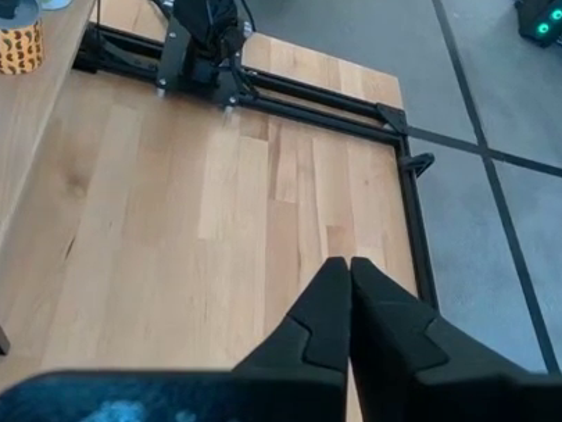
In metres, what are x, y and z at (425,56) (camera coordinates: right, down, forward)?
(0.862, -0.923, 2.638)

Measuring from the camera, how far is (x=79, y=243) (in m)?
0.54

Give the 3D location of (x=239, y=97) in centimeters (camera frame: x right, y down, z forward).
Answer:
(-6.6, -18.1, 72.1)

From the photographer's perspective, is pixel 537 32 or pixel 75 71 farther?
pixel 537 32

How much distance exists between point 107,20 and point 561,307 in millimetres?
2170

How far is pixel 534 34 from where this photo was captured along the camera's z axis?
10.532ft

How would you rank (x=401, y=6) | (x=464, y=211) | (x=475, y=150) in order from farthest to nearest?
1. (x=401, y=6)
2. (x=475, y=150)
3. (x=464, y=211)

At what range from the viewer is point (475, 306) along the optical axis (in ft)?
6.02

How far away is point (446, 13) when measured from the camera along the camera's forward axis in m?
3.00

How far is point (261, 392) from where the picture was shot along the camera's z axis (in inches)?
1.35

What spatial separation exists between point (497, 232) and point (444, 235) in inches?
13.44

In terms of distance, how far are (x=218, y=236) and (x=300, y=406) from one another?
1.904ft

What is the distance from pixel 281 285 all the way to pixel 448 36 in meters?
2.79

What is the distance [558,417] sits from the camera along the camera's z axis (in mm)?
33

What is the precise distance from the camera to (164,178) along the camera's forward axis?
24.50 inches

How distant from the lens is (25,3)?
421 millimetres

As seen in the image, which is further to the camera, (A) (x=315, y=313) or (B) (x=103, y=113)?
(B) (x=103, y=113)

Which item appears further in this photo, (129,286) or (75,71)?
(75,71)

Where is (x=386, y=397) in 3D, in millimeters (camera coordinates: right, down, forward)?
(17, 30, 71)

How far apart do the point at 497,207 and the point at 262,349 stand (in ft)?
7.85

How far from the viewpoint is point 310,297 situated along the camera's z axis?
0.266 ft

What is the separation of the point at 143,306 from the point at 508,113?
2725 millimetres

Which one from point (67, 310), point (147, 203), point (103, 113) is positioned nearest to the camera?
point (67, 310)
